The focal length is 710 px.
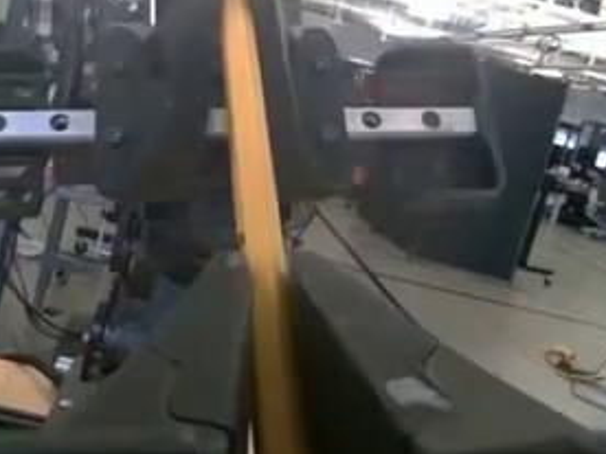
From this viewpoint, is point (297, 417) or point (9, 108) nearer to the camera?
point (297, 417)

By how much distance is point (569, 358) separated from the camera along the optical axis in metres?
4.09

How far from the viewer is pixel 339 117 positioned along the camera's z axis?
0.22m

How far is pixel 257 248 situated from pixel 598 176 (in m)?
5.61

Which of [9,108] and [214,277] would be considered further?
[9,108]

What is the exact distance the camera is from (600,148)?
5.27 metres

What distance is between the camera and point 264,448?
0.291ft

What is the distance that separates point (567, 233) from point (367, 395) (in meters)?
5.73

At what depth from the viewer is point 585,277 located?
5319mm

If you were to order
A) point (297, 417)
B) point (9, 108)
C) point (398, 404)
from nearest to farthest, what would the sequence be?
1. point (398, 404)
2. point (297, 417)
3. point (9, 108)

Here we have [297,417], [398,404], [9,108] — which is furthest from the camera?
[9,108]

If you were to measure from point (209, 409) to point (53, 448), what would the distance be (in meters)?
0.03

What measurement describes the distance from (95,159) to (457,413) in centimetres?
17.8

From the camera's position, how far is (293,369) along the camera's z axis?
0.310ft

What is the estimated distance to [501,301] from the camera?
4.85 metres

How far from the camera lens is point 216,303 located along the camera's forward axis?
0.09m

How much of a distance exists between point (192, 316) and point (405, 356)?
2.4 cm

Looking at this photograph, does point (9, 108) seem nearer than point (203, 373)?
No

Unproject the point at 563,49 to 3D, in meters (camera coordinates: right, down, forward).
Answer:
(1.779, -1.239, 5.141)

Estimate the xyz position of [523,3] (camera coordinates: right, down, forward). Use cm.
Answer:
(150.3, -154.9, 506.2)

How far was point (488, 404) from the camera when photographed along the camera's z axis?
0.220 feet

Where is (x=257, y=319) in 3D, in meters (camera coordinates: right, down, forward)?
(-0.006, 0.012, 0.097)

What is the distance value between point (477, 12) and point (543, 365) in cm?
248.1
